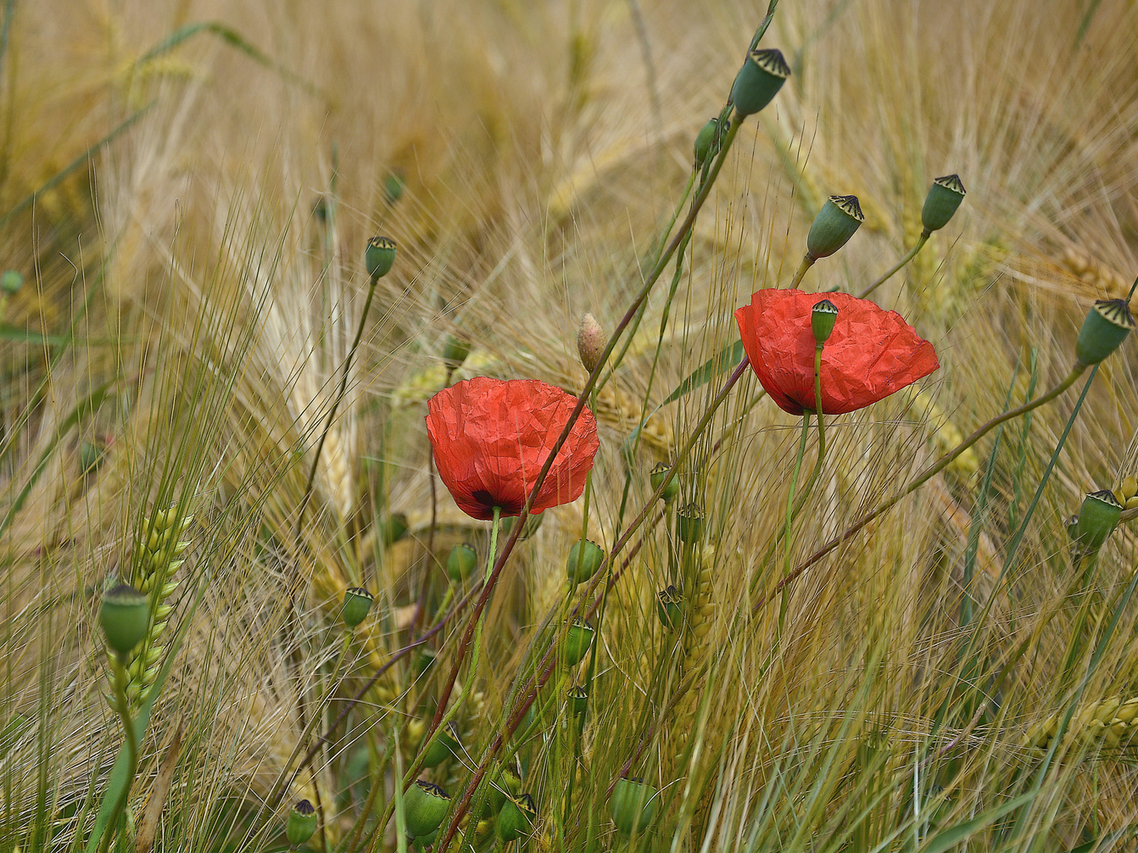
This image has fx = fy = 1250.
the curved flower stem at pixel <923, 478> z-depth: 38.7 cm
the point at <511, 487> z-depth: 40.6 cm
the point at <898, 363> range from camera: 39.5 cm
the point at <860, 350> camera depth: 39.5 cm
